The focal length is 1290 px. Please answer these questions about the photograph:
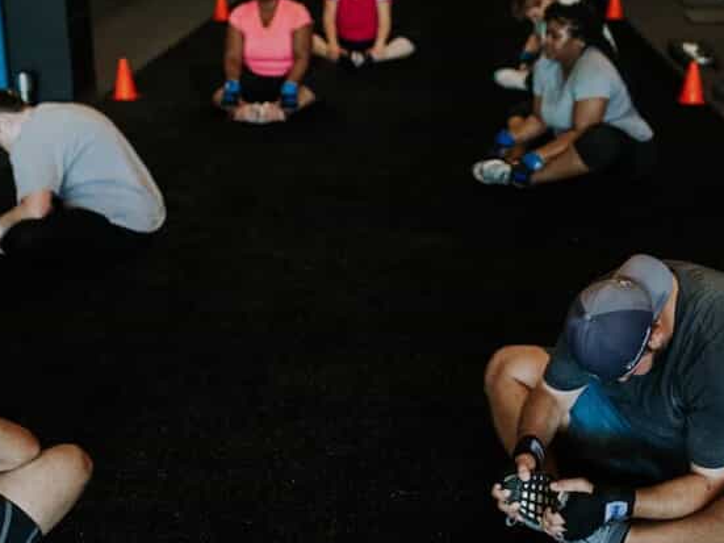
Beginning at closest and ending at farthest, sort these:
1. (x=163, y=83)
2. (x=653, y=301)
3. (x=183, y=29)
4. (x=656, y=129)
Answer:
(x=653, y=301) → (x=656, y=129) → (x=163, y=83) → (x=183, y=29)

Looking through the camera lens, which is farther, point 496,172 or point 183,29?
point 183,29

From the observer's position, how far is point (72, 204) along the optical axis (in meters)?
4.66

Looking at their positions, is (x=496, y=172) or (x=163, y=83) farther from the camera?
(x=163, y=83)

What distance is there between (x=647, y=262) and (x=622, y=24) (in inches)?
356

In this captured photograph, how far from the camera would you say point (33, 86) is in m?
7.42

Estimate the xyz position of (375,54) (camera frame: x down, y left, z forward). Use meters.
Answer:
(-1.51, -0.09, 8.92)

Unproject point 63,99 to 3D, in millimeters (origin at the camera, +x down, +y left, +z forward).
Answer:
(-986, 1705, 7426)

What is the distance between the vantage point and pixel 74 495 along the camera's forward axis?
2.76 m

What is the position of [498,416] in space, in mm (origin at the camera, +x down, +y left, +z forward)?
(354, -335, 3155)

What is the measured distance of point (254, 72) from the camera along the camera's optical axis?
23.8ft

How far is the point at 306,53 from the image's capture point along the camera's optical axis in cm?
710

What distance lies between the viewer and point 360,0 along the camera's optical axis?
872 centimetres

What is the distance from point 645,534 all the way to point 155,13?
9.51 m

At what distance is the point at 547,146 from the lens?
5.62 metres

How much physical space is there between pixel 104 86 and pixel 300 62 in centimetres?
161

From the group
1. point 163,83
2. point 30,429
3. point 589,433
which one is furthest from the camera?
point 163,83

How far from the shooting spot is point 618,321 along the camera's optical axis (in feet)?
7.78

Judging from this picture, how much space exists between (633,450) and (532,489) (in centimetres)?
28

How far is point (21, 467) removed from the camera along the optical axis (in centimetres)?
266

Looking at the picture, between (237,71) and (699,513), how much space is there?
16.3 ft

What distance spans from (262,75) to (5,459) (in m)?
4.87

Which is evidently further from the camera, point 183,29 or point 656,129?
point 183,29
